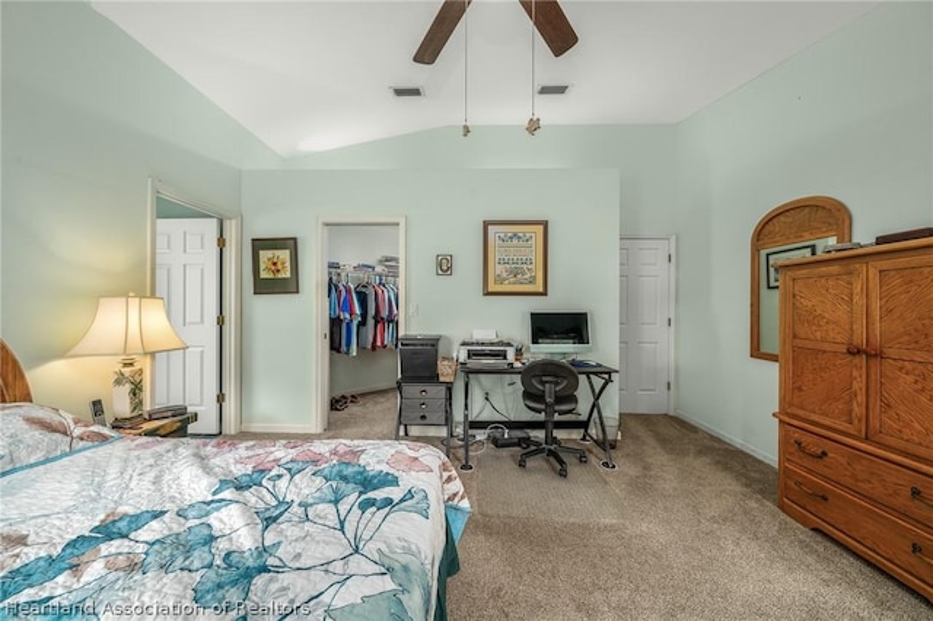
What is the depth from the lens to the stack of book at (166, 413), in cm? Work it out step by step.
Edge pixels: (145, 414), (187, 409)
Physical size across the line of sight ≈ 25.9 cm
Apparent size = √((187 - 145)² + (414 - 409)²) = 42 px
Focal length ≈ 360 px
Distance = focal length · physical size / apparent size = 360 · 25.9 / 42 = 222.0 cm
